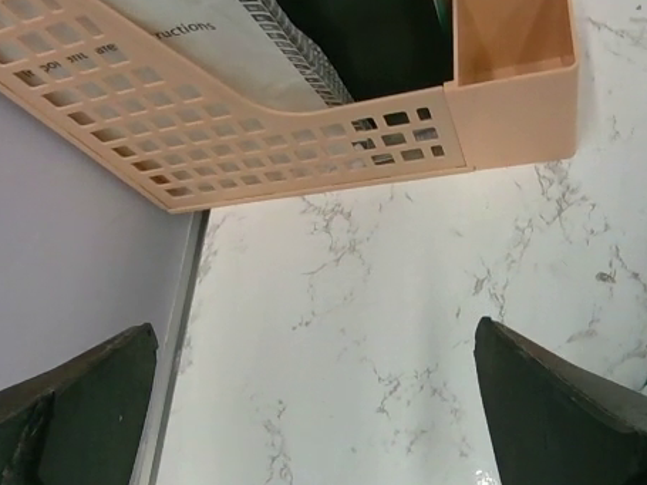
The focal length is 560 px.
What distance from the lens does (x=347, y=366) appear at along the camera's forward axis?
0.365 metres

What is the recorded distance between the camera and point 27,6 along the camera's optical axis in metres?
0.277

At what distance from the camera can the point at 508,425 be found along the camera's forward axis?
0.402 ft

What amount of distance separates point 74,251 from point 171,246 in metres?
0.098

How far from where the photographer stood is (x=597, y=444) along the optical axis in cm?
8.4

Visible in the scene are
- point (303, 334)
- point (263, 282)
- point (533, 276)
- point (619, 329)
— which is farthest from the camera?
point (263, 282)

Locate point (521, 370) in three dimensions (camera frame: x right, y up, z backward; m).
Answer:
(0.041, -0.027, -0.116)

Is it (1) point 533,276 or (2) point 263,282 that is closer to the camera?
(1) point 533,276

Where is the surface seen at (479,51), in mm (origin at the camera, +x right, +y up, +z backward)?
(109, 132, -394)

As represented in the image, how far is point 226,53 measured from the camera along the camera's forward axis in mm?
306

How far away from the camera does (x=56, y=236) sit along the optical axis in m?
0.382

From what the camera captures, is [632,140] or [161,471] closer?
[632,140]

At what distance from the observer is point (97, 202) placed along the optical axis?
0.420 meters

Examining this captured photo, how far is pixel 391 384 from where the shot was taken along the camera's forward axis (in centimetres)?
34.9

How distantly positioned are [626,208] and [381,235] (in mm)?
154

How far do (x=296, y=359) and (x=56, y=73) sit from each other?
0.230 m

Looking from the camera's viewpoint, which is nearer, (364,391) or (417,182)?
(364,391)

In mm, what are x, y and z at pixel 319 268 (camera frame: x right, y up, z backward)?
(-3, -19, -402)

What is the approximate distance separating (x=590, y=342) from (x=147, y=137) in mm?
306

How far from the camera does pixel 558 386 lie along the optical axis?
0.098 m

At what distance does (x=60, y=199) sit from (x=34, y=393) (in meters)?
0.328

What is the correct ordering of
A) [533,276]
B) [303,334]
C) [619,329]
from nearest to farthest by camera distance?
[619,329] < [533,276] < [303,334]

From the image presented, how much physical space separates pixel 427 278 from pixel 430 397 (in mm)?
78
